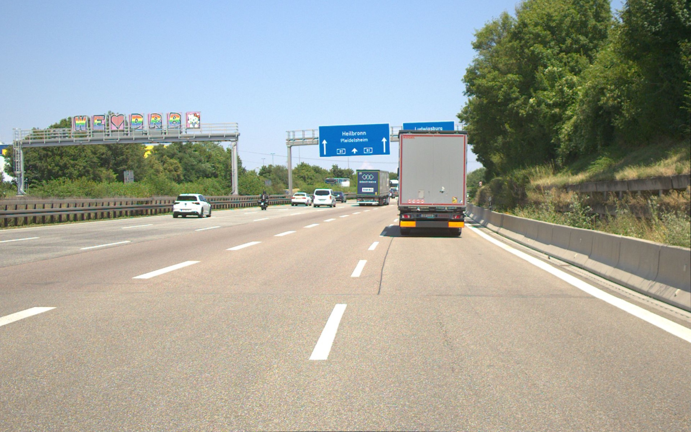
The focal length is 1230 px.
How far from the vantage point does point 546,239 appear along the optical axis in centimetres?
3733

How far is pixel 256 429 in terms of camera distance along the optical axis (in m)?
8.35

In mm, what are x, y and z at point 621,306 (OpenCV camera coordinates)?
(4030, 1367, 17893)

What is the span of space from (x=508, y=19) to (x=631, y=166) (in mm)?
32162

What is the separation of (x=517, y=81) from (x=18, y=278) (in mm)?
39210

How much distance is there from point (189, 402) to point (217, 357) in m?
2.62

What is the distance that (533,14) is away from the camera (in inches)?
2324

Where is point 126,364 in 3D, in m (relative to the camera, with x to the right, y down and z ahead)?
(-2.00, 1.40, 11.39)

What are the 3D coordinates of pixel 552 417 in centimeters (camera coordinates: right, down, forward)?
(149, 145, 877)

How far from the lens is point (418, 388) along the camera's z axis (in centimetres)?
1017

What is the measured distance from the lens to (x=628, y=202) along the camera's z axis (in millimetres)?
30839

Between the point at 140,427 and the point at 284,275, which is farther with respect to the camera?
the point at 284,275

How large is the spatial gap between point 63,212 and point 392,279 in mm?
39536

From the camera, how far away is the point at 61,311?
1633 centimetres

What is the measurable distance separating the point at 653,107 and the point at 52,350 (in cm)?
2210

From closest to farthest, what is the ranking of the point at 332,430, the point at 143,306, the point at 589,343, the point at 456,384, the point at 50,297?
the point at 332,430 → the point at 456,384 → the point at 589,343 → the point at 143,306 → the point at 50,297

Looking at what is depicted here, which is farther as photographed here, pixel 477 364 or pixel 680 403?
pixel 477 364

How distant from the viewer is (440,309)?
1717 centimetres

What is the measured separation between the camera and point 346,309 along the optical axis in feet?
55.7

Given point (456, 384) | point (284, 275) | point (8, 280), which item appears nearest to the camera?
point (456, 384)

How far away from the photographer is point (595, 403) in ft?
31.3

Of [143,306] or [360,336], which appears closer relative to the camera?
[360,336]

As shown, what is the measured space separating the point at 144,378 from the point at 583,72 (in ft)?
160
